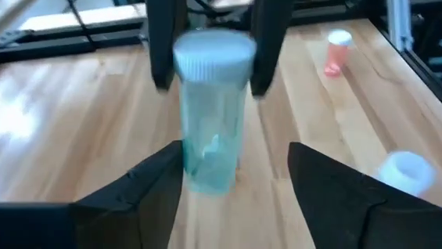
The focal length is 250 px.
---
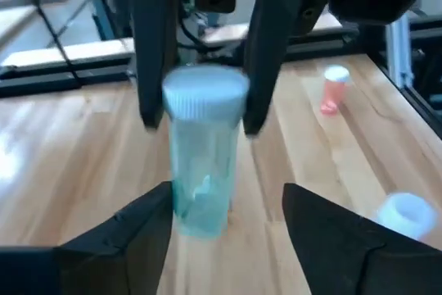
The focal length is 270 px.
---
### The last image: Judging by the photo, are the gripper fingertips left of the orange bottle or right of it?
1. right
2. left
2

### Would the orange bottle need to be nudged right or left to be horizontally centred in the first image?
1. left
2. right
1

